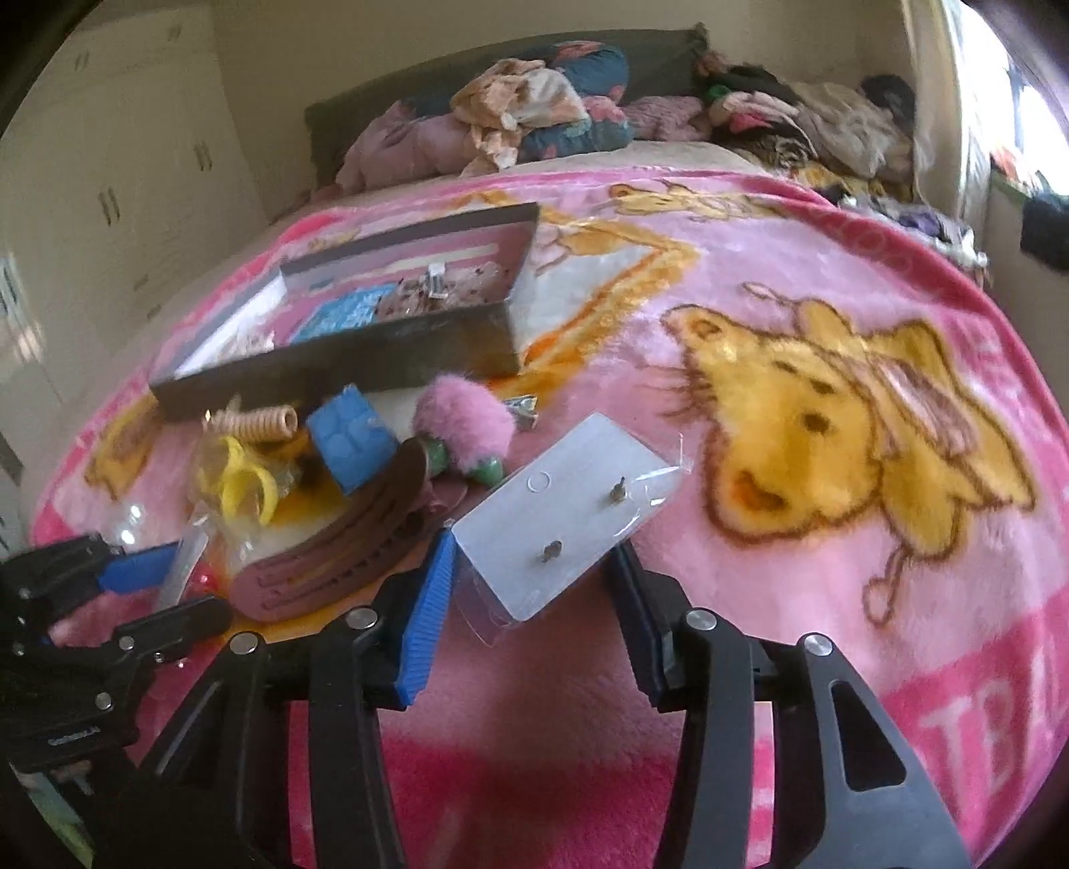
Physically, the pink pom-pom near column 458, row 412 is about 0.037 meters in length.
A gripper closing on the pink pom-pom near column 458, row 412 needs an opening of about 0.025 meters.
Of the pink pom-pom near column 458, row 412 and the dark headboard, the camera is farther from the dark headboard.
